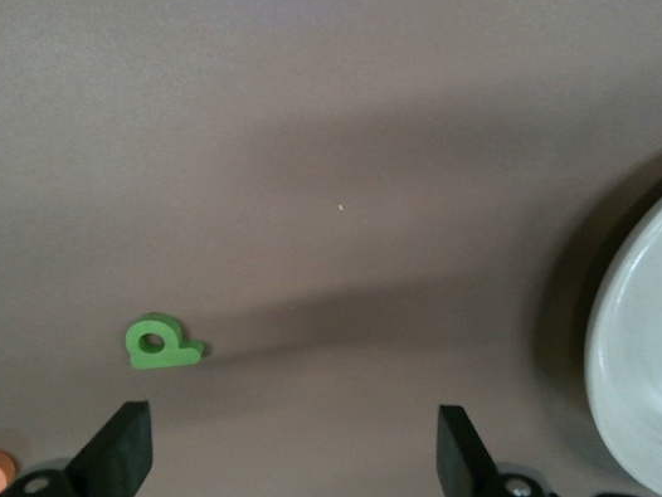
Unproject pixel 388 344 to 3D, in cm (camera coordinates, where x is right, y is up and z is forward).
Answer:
(2.8, -4.6, 23.7)

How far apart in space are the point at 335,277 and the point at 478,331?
0.076m

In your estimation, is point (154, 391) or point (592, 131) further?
point (154, 391)

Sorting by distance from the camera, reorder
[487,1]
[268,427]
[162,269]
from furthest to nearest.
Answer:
[268,427] > [162,269] > [487,1]

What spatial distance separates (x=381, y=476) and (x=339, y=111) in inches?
7.45

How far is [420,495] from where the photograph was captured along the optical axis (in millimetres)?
265

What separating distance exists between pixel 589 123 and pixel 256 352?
184 mm

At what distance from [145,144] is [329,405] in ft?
0.497

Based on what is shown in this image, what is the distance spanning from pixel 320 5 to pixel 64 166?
0.414 ft

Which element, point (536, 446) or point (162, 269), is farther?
point (536, 446)

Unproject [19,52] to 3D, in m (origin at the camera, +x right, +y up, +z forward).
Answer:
(-0.125, 0.079, 0.191)

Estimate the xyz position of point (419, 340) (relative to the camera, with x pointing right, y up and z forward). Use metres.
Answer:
(0.043, -0.045, 0.238)

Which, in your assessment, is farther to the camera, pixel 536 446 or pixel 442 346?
pixel 536 446

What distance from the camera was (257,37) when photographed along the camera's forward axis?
19.4cm

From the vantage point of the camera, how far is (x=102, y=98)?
198 mm

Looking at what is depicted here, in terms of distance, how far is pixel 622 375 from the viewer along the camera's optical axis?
0.781 feet

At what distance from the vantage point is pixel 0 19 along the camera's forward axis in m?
0.187

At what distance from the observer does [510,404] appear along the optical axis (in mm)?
251

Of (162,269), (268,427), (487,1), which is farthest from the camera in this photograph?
(268,427)

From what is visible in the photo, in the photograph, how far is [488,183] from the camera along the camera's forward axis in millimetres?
216

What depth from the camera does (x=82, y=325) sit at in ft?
0.744

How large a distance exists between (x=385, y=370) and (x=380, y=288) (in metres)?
0.044

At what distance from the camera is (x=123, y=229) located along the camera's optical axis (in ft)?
0.703
